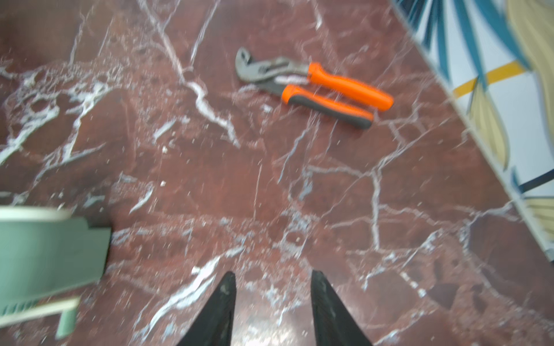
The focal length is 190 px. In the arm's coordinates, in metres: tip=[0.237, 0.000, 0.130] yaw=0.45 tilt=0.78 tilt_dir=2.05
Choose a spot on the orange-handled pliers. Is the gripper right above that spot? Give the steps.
Orange-handled pliers: at (258, 72)
Going straight down, the gripper lands at: (276, 257)
Offset right in the picture ≈ -0.022 m
Offset up in the picture ≈ 0.206 m
Picture right, in the arm's axes = (cos(yaw), sin(yaw)) = (cos(0.45), sin(0.45)) = (0.900, 0.435)
Picture up, in the arm's axes = (-sin(yaw), cos(yaw)) = (-0.435, 0.900)
Move = offset right × picture right + offset up × picture up = -0.022 × (0.900, 0.435) + 0.206 × (-0.435, 0.900) = (-0.109, 0.176) m
Target = tip + move = (0.237, 0.000) + (-0.109, 0.176) = (0.128, 0.176) m
Length of the move = √((-0.109)² + 0.176²) = 0.207 m
Lined up (within 0.02 m)? 0.207 ≥ 0.02, so no
